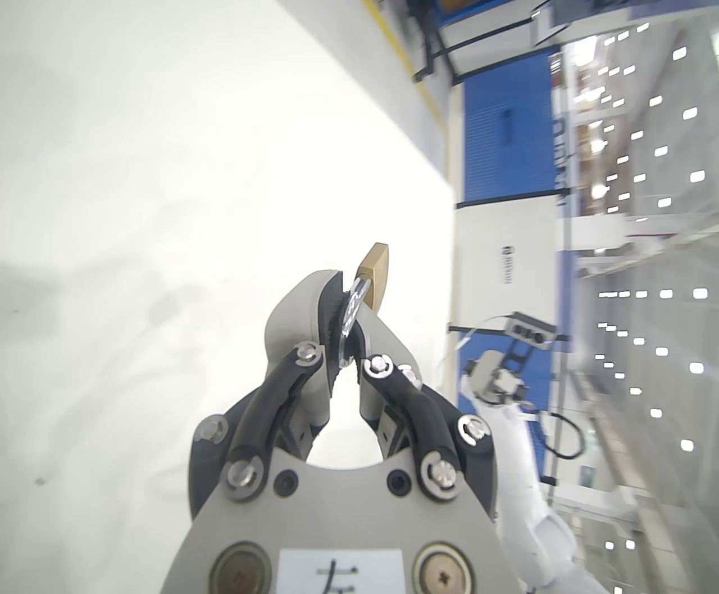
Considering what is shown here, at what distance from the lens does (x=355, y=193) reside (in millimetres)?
339

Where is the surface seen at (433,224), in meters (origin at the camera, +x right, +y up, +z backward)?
(0.189, 0.164, -0.598)

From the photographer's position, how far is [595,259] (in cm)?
254.2

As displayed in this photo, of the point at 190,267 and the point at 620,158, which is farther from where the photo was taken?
the point at 620,158

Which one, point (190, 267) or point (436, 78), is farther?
point (436, 78)

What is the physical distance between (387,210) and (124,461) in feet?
1.31

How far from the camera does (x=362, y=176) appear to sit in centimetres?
34.8

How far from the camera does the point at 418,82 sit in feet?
7.32

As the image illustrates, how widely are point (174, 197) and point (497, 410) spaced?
1.772ft

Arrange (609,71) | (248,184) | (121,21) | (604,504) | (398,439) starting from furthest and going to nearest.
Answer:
(604,504) → (609,71) → (248,184) → (121,21) → (398,439)

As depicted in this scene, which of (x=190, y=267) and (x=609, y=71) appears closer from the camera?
(x=190, y=267)

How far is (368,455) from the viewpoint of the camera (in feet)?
1.38

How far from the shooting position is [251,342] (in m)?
0.23

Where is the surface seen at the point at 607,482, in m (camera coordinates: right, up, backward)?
(2.789, -2.000, -2.628)

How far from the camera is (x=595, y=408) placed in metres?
2.67

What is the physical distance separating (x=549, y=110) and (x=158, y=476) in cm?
363.0

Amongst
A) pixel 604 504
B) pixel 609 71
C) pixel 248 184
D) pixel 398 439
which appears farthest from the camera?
pixel 604 504

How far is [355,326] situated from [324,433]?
25.6cm

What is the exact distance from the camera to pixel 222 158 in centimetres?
19.3

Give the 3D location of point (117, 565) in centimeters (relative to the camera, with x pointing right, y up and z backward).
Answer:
(-15.0, -17.3, -15.1)

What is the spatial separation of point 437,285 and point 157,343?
0.59 metres

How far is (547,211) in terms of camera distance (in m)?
2.53

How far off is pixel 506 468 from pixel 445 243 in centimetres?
49.3
